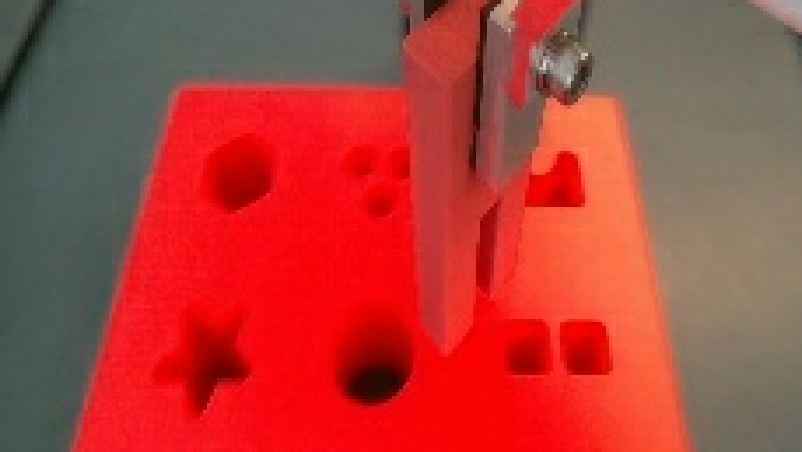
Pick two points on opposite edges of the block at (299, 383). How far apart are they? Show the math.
Physical size ~ 22.7 cm
Endpoints: (92, 383), (674, 383)
Size in pixels = 674 - 92 = 582 px
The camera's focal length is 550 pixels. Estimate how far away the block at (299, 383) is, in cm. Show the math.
Distance from the camera = focal length * physical size / size in pixels = 550 * 22.7 / 582 = 21.5 cm
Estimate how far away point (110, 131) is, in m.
0.33
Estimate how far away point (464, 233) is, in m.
0.15
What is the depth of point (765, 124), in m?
0.35
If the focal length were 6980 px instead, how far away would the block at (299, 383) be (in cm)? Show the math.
Distance from the camera = focal length * physical size / size in pixels = 6980 * 22.7 / 582 = 272.2 cm
